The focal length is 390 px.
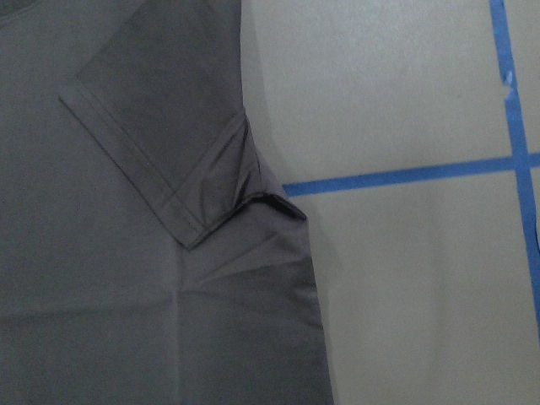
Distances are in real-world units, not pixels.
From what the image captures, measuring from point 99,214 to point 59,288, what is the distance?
6.8 cm

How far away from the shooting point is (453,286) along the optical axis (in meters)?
0.267

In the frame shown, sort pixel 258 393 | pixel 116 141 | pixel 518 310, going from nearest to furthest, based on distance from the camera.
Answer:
pixel 518 310, pixel 258 393, pixel 116 141

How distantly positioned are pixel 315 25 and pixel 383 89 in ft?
0.232

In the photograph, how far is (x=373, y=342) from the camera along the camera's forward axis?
0.273 m

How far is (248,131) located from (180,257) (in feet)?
0.356

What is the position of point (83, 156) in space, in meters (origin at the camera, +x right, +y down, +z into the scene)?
(-0.152, -0.036, 0.315)

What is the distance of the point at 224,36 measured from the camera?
30.1 centimetres

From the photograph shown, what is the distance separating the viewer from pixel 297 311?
0.918 ft

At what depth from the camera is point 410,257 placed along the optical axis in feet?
0.893

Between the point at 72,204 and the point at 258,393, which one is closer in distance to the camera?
the point at 258,393

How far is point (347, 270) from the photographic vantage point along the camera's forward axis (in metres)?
0.279

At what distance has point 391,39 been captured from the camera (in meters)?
0.283

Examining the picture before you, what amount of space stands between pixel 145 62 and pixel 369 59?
0.174 m

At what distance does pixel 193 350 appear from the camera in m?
0.291

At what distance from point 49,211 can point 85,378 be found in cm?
13.5

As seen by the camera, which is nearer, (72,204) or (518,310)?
(518,310)

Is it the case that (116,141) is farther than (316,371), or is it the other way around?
(116,141)

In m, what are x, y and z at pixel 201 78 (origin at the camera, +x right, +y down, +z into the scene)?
(-0.054, -0.095, 0.301)

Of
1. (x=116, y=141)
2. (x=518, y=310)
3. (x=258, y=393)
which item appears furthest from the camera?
(x=116, y=141)

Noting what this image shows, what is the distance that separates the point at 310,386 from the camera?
0.911 ft

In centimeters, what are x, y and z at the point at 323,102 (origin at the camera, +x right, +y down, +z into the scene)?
(3.9, -7.3, 28.8)

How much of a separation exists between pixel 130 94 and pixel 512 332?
0.327 m
